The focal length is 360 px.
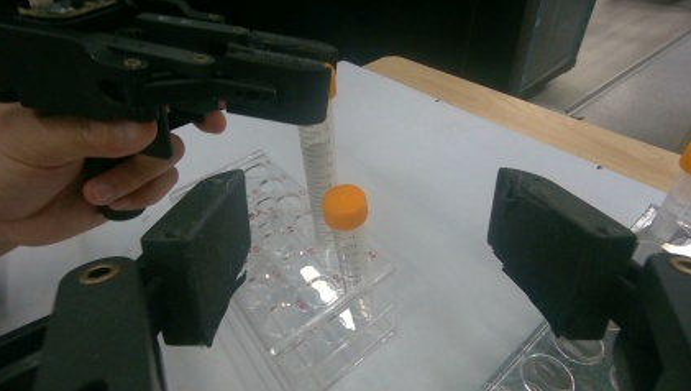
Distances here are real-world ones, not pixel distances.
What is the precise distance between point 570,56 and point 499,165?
5.940ft

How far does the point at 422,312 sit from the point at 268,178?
147 millimetres

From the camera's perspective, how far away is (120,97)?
0.407 feet

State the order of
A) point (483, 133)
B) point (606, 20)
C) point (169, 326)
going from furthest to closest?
point (606, 20) > point (483, 133) > point (169, 326)

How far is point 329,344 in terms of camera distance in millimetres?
211

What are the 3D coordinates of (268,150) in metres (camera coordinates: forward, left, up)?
(0.414, 0.089, 0.052)

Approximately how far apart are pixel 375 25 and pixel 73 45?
1.48 metres

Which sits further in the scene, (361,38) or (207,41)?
(361,38)

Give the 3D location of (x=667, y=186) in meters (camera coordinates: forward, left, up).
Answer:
(0.342, -0.309, 0.009)

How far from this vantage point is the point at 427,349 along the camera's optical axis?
230 millimetres

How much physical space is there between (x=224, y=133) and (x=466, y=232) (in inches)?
12.47

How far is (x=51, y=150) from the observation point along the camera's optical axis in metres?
0.14

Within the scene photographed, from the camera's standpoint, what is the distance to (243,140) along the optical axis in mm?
434

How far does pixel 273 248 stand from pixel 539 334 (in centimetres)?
14.6

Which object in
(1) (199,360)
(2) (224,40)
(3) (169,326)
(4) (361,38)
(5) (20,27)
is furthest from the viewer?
(4) (361,38)

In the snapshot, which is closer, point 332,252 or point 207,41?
point 207,41

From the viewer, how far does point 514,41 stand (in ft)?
4.38

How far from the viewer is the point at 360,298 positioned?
187 millimetres

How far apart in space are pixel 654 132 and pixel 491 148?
5.317 ft

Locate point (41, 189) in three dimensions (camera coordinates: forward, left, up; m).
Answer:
(0.164, 0.141, 0.003)

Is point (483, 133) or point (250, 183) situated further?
point (483, 133)

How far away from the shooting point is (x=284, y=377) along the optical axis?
0.22 m

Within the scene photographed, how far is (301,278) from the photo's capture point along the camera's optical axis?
19.8 cm
